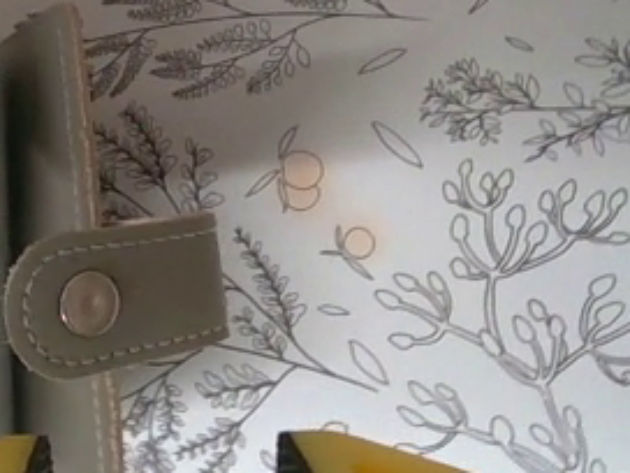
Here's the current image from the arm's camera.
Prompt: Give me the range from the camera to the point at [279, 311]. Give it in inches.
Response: 8.2 inches

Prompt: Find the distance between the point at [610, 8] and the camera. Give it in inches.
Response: 7.6 inches

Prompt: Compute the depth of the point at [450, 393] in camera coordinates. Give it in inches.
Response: 8.0 inches

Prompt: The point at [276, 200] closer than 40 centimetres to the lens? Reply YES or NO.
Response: YES

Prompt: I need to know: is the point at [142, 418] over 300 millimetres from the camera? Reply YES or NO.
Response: NO

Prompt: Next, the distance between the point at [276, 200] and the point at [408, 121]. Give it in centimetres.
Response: 3.4 centimetres

